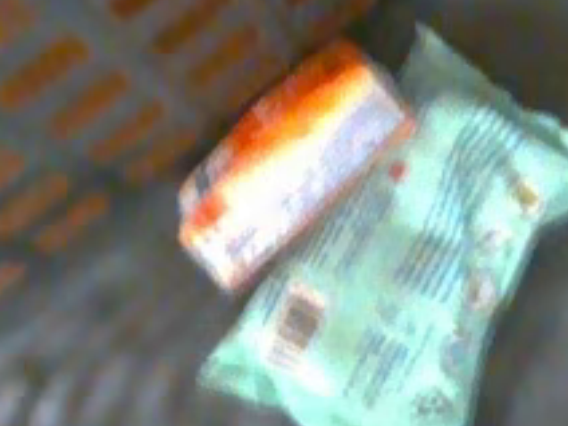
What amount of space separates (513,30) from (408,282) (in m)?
0.097

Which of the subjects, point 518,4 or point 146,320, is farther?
point 146,320

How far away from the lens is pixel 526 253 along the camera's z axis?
0.820 ft

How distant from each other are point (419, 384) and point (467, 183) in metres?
0.060

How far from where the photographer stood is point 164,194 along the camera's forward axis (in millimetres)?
302

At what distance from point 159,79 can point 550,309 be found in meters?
0.138

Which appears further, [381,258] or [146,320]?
[146,320]

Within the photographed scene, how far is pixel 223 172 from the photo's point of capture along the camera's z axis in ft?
0.861

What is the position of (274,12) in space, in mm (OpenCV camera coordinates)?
(-2, -59, 257)

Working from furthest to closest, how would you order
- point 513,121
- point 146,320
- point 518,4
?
point 146,320 → point 518,4 → point 513,121

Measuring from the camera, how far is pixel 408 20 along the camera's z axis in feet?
0.949

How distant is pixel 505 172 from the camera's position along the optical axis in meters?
0.242

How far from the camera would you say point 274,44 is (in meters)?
0.270

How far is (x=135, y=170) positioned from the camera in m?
0.286

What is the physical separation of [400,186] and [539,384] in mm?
78

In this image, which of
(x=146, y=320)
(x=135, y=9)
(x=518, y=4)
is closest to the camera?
(x=135, y=9)

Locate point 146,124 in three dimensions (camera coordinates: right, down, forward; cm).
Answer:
(-4.0, -2.6, 26.7)

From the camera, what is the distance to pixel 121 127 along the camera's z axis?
262 mm

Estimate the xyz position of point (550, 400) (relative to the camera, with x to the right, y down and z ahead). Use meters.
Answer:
(0.083, 0.059, 0.264)

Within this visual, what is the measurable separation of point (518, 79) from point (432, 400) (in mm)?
110

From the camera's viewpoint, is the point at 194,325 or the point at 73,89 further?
the point at 194,325

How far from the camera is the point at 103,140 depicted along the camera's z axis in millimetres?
262
